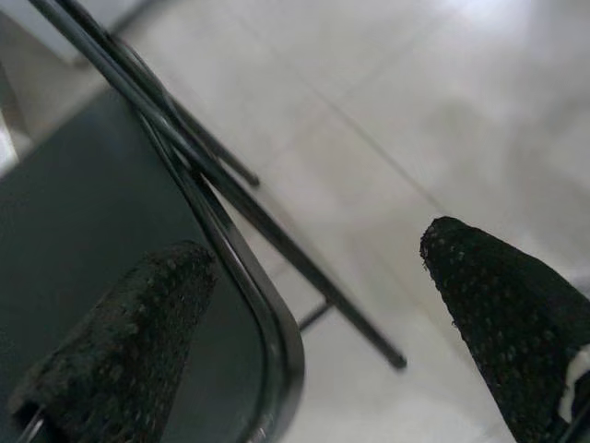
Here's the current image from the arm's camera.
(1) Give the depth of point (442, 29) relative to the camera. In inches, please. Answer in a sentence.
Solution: The distance between the lens and point (442, 29) is 27.1 inches.
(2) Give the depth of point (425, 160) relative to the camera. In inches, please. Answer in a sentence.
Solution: The distance between the lens and point (425, 160) is 24.2 inches.
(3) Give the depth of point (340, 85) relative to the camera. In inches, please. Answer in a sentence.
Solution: The distance between the lens and point (340, 85) is 28.7 inches.
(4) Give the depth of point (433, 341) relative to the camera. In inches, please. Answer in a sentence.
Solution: The distance between the lens and point (433, 341) is 20.7 inches.
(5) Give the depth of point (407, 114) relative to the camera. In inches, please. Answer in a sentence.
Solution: The distance between the lens and point (407, 114) is 25.7 inches.
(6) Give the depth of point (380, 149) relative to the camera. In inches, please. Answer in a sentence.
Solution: The distance between the lens and point (380, 149) is 25.5 inches.
